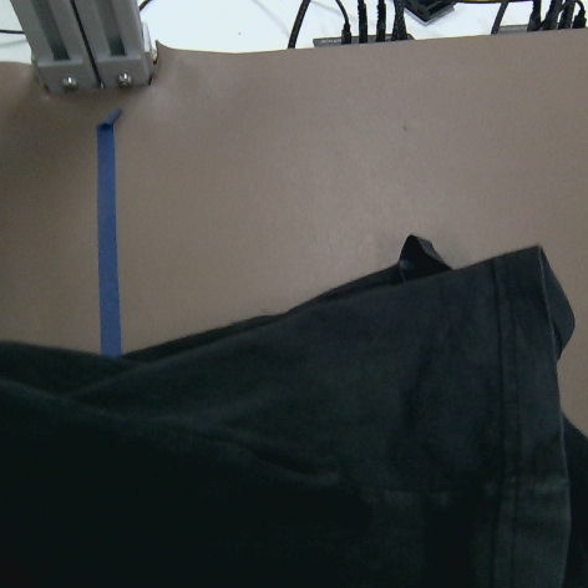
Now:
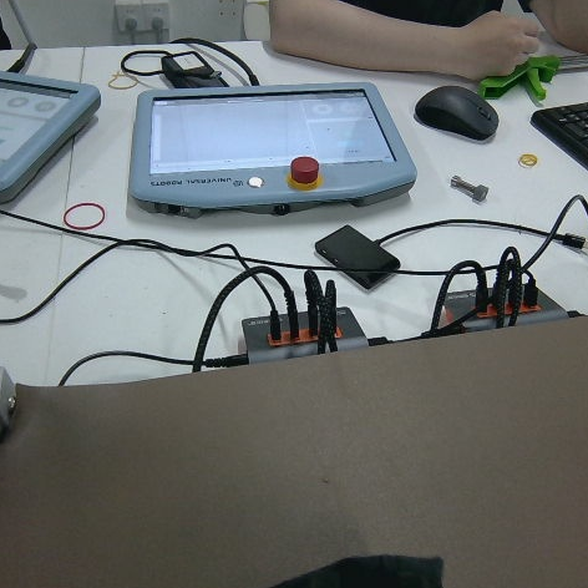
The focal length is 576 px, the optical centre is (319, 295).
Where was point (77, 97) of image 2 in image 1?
out of view
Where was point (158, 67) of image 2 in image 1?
out of view
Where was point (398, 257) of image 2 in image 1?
out of view
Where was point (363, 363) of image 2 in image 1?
[435, 48]
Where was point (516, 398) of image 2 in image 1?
[562, 82]
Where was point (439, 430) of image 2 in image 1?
[496, 100]
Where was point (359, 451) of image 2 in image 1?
[431, 111]
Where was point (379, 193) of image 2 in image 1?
out of view
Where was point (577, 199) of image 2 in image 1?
out of view
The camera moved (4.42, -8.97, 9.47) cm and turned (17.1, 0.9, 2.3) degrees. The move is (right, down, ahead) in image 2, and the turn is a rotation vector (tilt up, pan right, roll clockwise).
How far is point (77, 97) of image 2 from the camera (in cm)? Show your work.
In image 1: out of view, so can't triangulate
Depth by eye ~ 67.9 cm
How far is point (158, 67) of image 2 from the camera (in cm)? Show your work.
In image 1: out of view, so can't triangulate
Depth by eye ~ 82.1 cm
